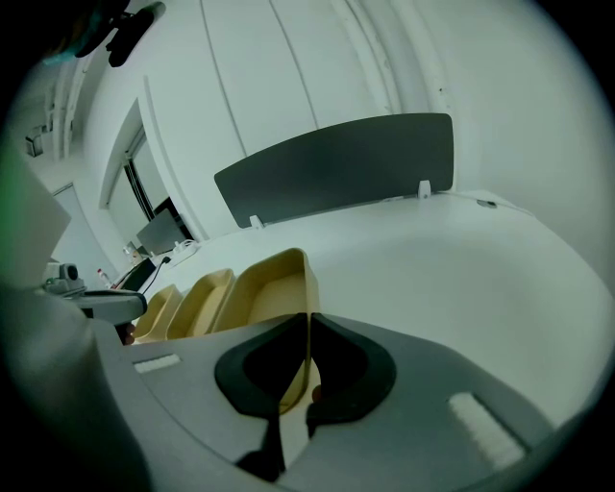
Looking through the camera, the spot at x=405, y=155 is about 324 millimeters away.
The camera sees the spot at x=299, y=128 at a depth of 433 millimeters.
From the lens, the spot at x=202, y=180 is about 578 millimeters away.
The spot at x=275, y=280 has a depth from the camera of 209 millimeters.
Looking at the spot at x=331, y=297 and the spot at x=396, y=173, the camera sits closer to the spot at x=331, y=297.
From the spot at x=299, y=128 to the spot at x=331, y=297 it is 543 millimeters.
